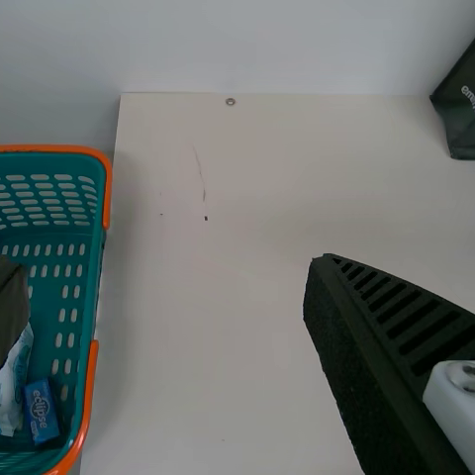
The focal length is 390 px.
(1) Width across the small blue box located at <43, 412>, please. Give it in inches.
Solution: Approx. 1.5 in.
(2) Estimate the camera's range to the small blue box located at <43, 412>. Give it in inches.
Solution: Approx. 19.8 in.
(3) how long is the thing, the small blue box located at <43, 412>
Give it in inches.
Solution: Approx. 2.9 in.
